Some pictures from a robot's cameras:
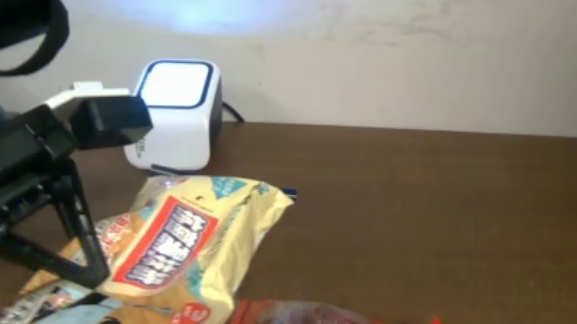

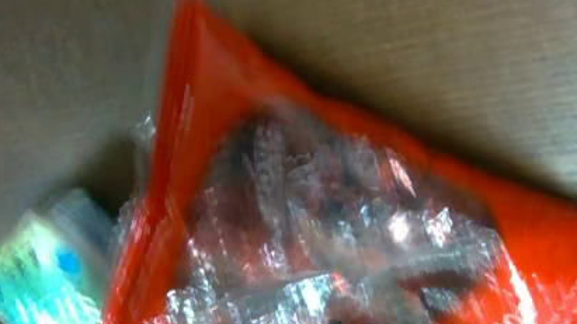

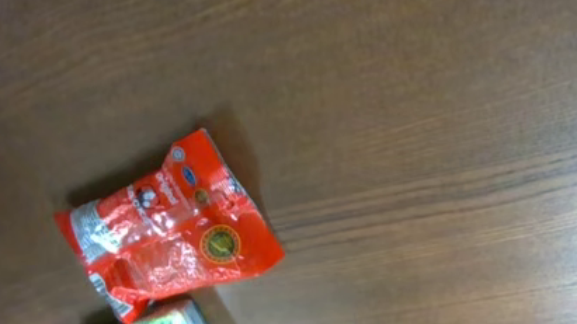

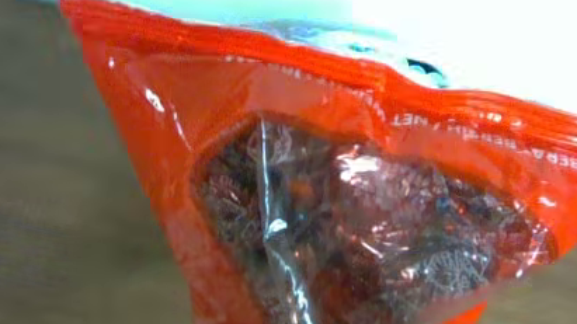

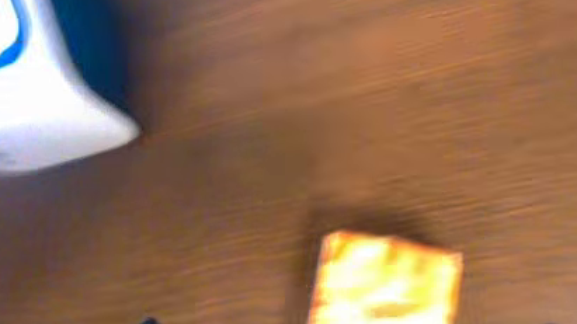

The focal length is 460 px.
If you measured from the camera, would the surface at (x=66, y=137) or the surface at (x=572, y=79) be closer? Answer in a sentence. The surface at (x=572, y=79) is the nearer one.
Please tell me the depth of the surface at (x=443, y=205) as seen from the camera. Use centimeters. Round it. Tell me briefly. Close to 20 cm.
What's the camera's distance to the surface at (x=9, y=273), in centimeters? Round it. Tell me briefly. Looks like 27 cm.
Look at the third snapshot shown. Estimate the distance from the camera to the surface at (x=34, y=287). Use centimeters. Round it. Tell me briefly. Approximately 45 cm.
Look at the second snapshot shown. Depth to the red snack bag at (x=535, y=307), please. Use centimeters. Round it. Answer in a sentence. I'd say 11 cm.
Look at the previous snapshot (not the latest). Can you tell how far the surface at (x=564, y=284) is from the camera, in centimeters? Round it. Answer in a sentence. That's 27 cm.
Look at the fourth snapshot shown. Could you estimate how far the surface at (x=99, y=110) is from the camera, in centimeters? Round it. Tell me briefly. 32 cm.
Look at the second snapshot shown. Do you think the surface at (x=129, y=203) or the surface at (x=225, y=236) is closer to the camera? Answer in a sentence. The surface at (x=225, y=236) is nearer.
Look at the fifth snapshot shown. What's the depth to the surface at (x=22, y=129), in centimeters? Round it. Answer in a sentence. The camera is 23 cm from the surface at (x=22, y=129).
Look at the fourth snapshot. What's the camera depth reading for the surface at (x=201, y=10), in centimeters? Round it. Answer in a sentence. I'd say 32 cm.
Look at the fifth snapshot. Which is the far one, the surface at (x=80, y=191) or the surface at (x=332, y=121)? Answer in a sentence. The surface at (x=80, y=191) sits farther back.
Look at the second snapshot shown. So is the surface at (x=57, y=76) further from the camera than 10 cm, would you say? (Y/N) Y
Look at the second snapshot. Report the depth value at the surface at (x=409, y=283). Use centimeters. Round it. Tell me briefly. 12 cm or so.
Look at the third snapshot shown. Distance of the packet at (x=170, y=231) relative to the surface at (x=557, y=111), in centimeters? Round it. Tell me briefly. 27 cm
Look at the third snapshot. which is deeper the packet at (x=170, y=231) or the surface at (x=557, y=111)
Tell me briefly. The packet at (x=170, y=231), I'd say.
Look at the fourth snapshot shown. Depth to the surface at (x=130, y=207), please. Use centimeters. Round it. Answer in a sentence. That's 29 cm.
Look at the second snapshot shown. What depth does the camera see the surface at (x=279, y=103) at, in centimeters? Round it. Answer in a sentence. The surface at (x=279, y=103) sits about 12 cm away.
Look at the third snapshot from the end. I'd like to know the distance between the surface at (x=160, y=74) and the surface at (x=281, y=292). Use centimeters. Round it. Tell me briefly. approx 19 cm
